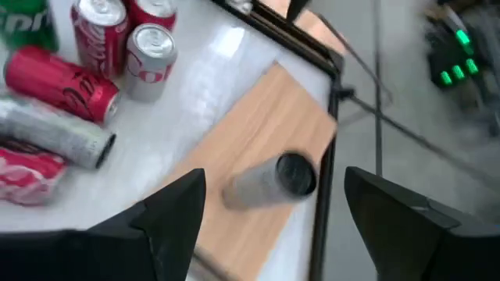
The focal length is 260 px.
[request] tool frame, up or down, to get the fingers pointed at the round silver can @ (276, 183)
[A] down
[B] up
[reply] [A]
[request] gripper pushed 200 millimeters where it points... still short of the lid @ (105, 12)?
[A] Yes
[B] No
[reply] [A]
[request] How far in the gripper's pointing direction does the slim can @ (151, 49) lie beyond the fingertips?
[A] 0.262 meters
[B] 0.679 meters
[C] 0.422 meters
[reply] [A]
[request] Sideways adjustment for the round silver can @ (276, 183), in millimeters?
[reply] Right by 19 millimeters
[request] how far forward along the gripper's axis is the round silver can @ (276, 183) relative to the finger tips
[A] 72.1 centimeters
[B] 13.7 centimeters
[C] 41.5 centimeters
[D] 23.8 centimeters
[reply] [B]
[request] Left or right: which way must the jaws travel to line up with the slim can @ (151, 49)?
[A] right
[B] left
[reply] [B]
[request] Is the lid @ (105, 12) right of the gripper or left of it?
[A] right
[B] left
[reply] [B]
